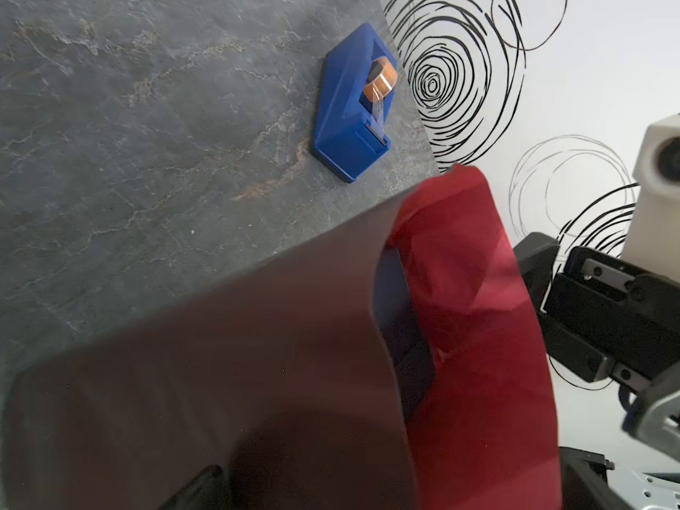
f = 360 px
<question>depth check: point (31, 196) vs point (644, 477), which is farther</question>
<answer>Point (644, 477).</answer>
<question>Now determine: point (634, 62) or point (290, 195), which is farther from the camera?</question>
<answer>Point (634, 62).</answer>
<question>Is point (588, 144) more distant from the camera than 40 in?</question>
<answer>No.</answer>
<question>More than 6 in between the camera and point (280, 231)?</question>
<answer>Yes.</answer>
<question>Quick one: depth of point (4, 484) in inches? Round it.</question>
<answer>7 in.</answer>
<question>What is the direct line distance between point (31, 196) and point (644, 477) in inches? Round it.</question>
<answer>22 in.</answer>
